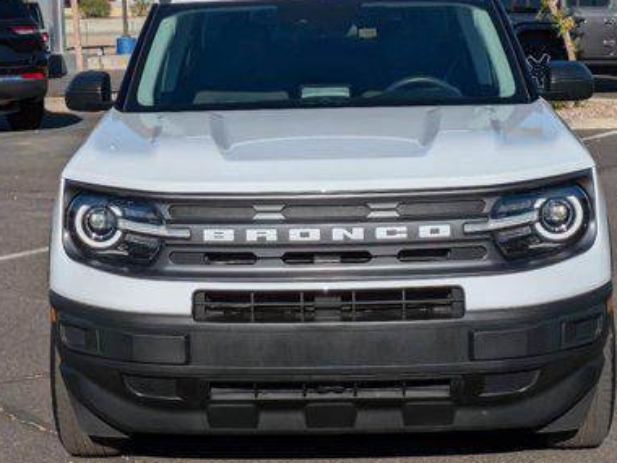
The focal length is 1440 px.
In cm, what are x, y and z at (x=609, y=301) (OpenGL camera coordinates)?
(91, -21, -438)

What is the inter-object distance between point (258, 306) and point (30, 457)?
129 centimetres

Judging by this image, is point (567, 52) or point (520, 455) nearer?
point (520, 455)

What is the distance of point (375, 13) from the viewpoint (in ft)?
18.9

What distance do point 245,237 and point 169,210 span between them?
254 mm

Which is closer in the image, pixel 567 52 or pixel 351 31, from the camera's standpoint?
pixel 351 31

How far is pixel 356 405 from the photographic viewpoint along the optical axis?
4202 millimetres

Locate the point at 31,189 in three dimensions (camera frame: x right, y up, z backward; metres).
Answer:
(-2.38, 0.36, -12.32)

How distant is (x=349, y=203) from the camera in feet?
13.6

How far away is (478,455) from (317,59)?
171 cm

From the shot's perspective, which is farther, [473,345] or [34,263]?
[34,263]

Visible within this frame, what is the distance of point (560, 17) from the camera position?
1846 cm

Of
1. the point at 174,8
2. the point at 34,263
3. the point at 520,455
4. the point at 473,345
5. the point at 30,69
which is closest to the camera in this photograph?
the point at 473,345

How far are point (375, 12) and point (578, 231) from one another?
5.84 feet

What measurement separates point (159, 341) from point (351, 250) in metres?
0.61

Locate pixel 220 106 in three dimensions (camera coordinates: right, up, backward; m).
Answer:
(-0.33, 0.47, -5.36)

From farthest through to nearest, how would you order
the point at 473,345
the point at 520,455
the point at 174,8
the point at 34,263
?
1. the point at 34,263
2. the point at 174,8
3. the point at 520,455
4. the point at 473,345

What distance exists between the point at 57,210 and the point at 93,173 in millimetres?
185

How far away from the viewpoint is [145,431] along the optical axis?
4365mm

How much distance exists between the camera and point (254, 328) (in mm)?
4087

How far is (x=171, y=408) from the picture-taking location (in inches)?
168

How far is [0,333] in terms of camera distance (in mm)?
6850

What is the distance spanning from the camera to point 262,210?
163 inches
